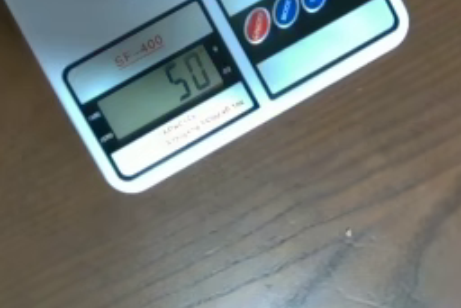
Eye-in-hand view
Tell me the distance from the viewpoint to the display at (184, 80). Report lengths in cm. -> 25.0cm
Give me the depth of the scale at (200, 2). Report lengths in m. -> 0.250m
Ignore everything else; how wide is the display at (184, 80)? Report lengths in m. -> 0.018m
